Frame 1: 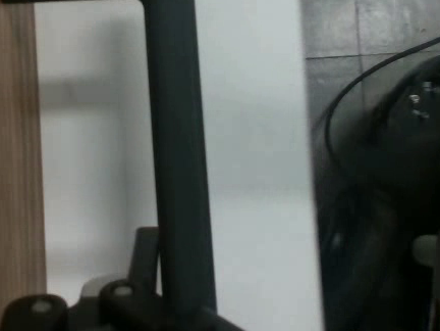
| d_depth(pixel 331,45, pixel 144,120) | 29.2in. |
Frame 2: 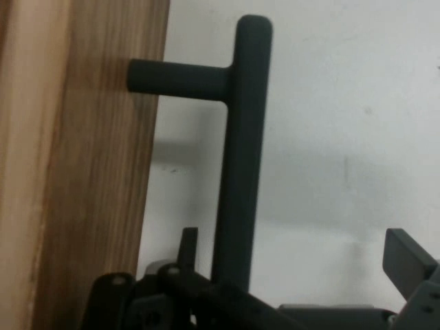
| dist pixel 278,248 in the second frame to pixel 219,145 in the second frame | 2.5in. |
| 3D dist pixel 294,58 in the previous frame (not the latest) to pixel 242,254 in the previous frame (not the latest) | 3.4in. |
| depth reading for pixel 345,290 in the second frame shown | 8.4in. |
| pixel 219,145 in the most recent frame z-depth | 9.0in. |
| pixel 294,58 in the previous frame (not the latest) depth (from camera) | 10.5in. |
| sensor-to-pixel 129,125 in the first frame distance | 10.3in. |
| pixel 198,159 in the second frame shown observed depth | 9.0in. |
